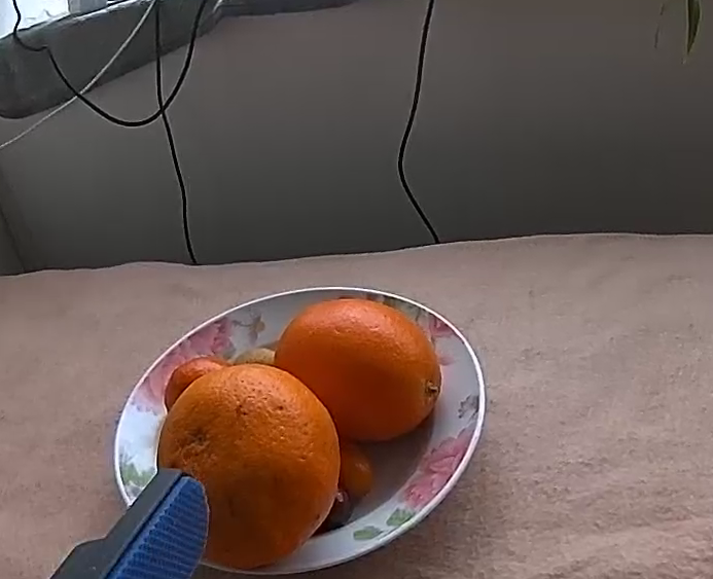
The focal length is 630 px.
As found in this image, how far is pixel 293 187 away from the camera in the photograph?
578 mm

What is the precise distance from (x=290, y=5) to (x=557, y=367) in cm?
36.8

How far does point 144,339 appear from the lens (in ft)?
1.33

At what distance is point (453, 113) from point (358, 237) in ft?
0.48

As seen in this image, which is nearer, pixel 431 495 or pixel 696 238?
pixel 431 495

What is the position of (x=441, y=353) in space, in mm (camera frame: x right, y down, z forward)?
(41, 31, 306)

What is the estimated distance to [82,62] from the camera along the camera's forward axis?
21.46 inches

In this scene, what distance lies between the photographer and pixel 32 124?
1.952ft

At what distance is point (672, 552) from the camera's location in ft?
0.69

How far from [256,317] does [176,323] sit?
0.09m

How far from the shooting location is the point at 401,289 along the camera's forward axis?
404mm

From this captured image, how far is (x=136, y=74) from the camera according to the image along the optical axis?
54.6 centimetres

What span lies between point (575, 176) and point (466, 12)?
17.5 cm

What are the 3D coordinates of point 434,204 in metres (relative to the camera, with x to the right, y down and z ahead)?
(0.070, -0.077, 0.566)

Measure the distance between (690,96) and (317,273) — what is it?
1.157 feet

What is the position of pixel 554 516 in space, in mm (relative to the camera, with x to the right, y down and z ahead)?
(81, 96, 244)

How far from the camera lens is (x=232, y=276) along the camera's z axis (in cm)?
45.4

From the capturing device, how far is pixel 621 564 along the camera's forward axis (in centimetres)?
21.5

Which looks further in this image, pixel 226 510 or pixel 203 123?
pixel 203 123

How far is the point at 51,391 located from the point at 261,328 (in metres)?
0.16

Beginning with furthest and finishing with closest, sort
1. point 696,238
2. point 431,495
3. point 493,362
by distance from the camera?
point 696,238 > point 493,362 > point 431,495

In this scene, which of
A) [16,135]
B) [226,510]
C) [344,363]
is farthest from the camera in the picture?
[16,135]

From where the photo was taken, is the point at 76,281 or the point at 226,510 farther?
the point at 76,281
